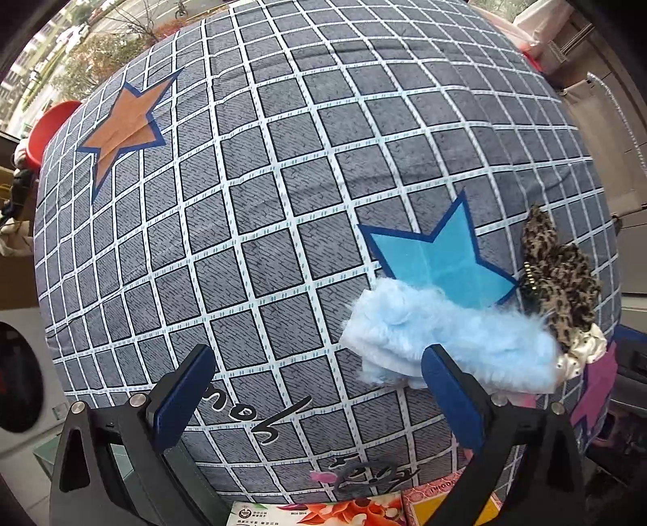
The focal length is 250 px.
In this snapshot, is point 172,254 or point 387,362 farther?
point 172,254

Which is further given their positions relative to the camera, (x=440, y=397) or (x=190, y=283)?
(x=190, y=283)

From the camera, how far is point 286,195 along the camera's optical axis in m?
0.160

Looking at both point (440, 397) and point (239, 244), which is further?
point (239, 244)

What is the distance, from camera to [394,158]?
15.7 centimetres

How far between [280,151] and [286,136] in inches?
0.54

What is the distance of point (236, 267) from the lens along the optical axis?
0.524 feet

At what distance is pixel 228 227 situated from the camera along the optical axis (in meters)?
0.160

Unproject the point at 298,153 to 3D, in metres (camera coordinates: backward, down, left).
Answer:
(-0.160, -0.086, 0.013)

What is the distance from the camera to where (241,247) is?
160 millimetres

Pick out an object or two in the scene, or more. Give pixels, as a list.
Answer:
- white washing machine (21, 363)

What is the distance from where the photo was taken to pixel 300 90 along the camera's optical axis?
0.525ft

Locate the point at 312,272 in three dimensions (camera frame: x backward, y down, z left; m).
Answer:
(-0.159, -0.003, 0.003)

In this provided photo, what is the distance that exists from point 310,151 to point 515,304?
0.644ft

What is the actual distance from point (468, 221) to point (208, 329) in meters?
0.203

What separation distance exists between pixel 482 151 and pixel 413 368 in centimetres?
17.6

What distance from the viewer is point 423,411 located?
0.155 metres

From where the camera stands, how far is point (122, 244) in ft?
0.542
